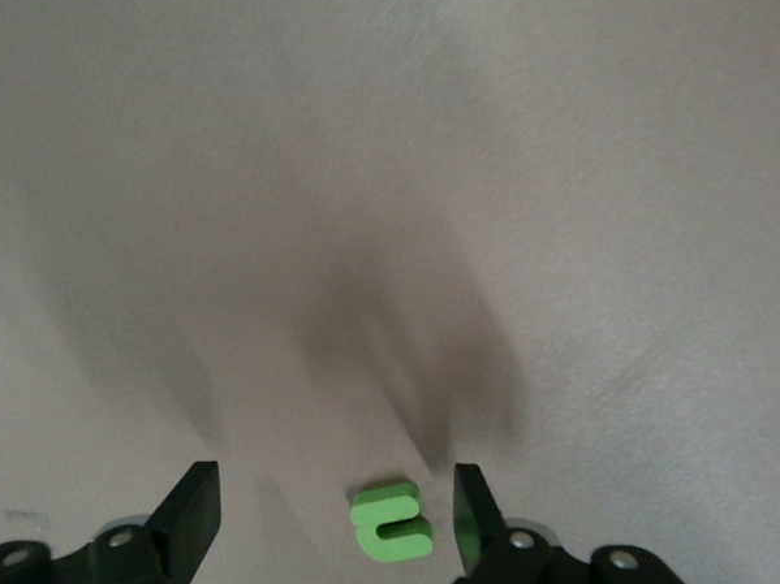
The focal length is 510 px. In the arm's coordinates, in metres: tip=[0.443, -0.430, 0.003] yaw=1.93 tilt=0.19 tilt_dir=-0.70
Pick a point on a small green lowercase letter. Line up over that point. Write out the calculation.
Small green lowercase letter: pixel (392, 520)
Spot straight below the gripper: (342, 484)
Gap right in the image ≈ 0.017 m
Gap up in the image ≈ -0.013 m
Image right, in the arm's axes = (cos(yaw), sin(yaw)) = (cos(1.93), sin(1.93)) = (-0.352, 0.936)
Image up, in the arm's axes = (-sin(yaw), cos(yaw)) = (-0.936, -0.352)
Move = gap right · image right + gap up · image up = 0.017 · (-0.352, 0.936) + (-0.013) · (-0.936, -0.352) = (0.006, 0.020) m
Goal = tip + move = (0.443, -0.430) + (0.006, 0.020) = (0.449, -0.410) m
Distance to move = √(0.006² + 0.020²) = 0.021 m
Lined up already (within 0.02 m)? 0.021 ≥ 0.02, so no
